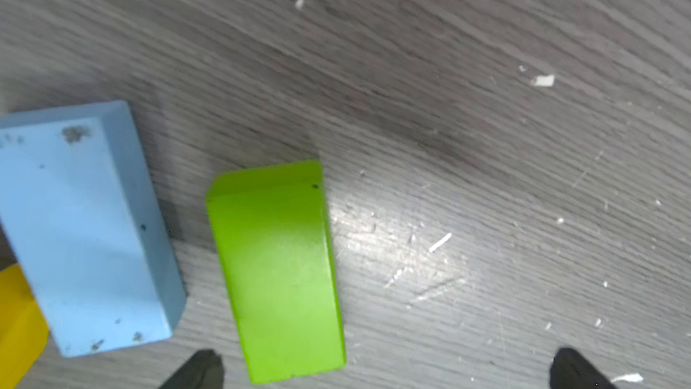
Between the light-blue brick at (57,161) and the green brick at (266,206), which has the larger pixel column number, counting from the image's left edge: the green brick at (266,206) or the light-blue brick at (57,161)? the green brick
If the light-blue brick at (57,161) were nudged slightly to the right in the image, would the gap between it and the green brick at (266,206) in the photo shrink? yes
